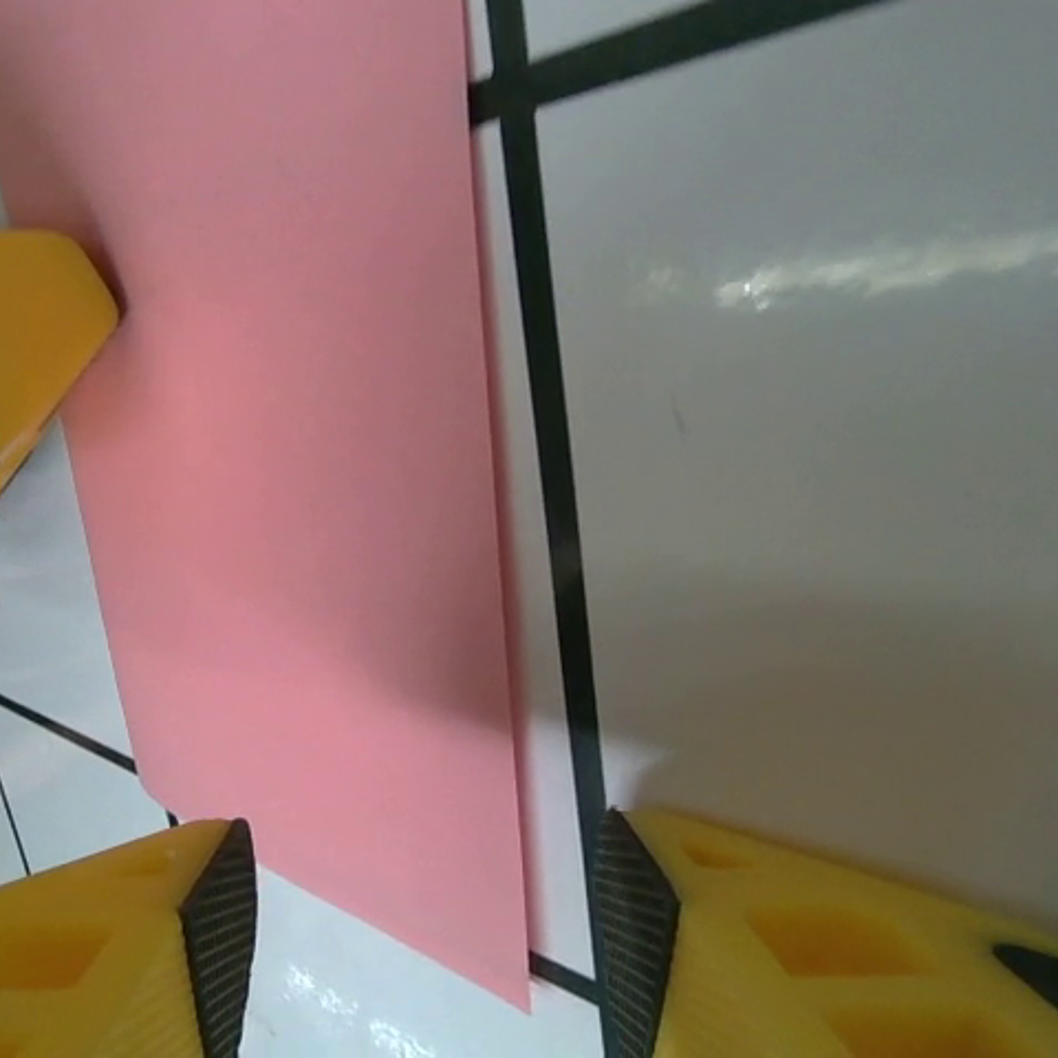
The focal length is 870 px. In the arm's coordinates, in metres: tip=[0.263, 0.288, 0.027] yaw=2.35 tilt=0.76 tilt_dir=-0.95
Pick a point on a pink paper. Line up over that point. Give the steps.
Pink paper: pixel (258, 159)
Spot straight below the gripper: (517, 790)
Offset right in the image ≈ -0.037 m
Offset up in the image ≈ 0.072 m
Image right, in the arm's axes = (cos(yaw), sin(yaw)) = (cos(2.35), sin(2.35)) = (-0.703, 0.711)
Image up, in the arm's axes = (-sin(yaw), cos(yaw)) = (-0.711, -0.703)
Move = offset right × image right + offset up × image up = -0.037 × (-0.703, 0.711) + 0.072 × (-0.711, -0.703) = (-0.025, -0.077) m
Target = tip + move = (0.263, 0.288) + (-0.025, -0.077) = (0.238, 0.211) m
Distance to move = √((-0.025)² + (-0.077)²) = 0.081 m
Lined up before moving (within 0.02 m)? 0.081 ≥ 0.02, so no
